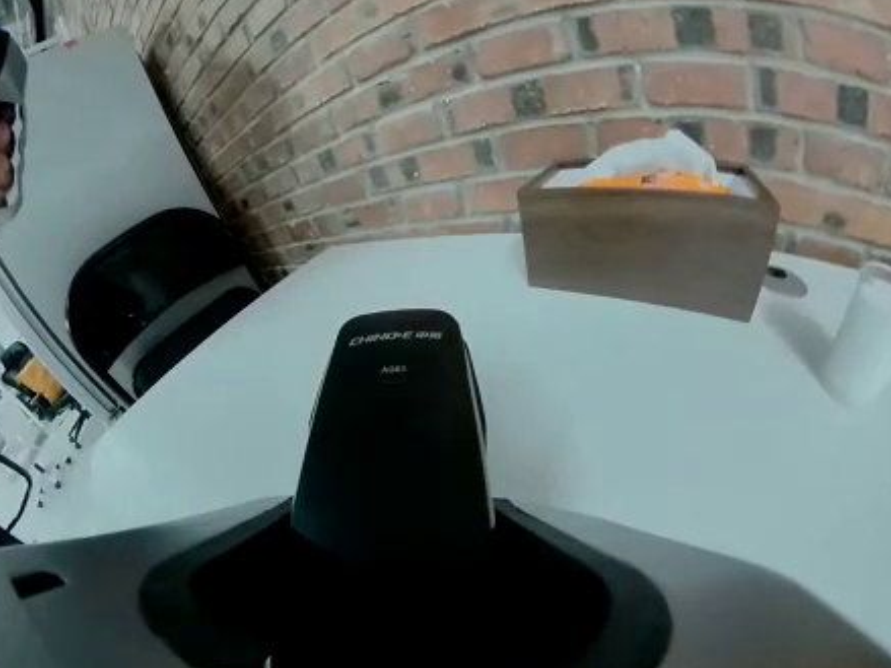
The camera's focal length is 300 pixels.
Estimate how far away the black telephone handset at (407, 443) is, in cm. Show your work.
Physical span: about 6.0 cm
Edge pixels: (305, 452), (483, 438)
Span in the image = sqrt((483 - 305)^2 + (452 - 438)^2) = 179 px
Distance = focal length * physical span / span in the image = 300 * 6.0 / 179 = 10.1 cm
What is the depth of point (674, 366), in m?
0.17
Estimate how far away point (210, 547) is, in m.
0.06
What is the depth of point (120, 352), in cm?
51.8
